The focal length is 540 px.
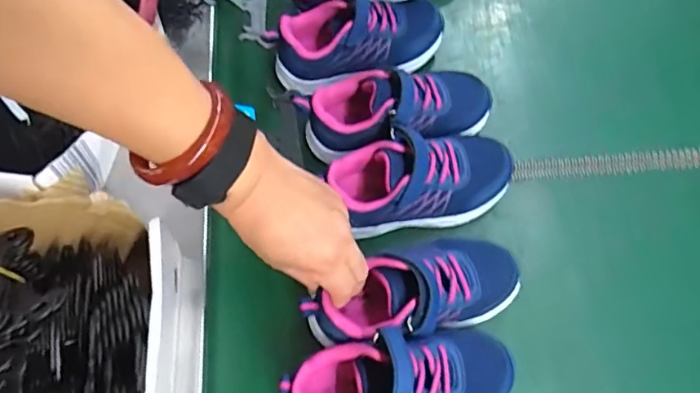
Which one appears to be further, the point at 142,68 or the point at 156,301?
the point at 156,301

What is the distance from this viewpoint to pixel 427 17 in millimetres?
532

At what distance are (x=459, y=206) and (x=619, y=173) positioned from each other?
0.547 feet

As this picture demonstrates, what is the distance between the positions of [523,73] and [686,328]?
11.39 inches

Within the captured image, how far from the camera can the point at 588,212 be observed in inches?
19.84

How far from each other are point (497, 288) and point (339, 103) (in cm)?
21.6

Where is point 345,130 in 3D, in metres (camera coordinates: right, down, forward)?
(-0.004, -0.057, 0.466)

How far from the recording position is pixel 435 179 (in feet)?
1.441

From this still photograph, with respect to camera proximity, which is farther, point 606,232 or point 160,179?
point 606,232

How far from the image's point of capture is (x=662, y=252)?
49.3 centimetres

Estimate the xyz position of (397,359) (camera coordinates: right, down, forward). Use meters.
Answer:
(0.032, 0.111, 0.365)

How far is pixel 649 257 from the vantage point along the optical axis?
1.624 ft

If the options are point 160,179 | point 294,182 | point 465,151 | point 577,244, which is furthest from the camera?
point 577,244

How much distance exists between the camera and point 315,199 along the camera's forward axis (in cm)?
35.4

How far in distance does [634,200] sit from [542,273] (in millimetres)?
108

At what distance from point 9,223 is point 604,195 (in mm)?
501

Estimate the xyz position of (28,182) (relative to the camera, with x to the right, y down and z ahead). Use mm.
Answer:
(-231, -10, 386)

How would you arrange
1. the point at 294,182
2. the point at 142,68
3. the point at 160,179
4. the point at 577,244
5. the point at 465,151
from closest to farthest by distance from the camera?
the point at 142,68 < the point at 160,179 < the point at 294,182 < the point at 465,151 < the point at 577,244

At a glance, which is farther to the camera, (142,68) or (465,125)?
(465,125)

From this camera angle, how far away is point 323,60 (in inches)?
19.80

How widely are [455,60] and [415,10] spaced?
66mm

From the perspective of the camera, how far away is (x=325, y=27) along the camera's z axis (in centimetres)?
51.8

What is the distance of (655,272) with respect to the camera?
1.617ft
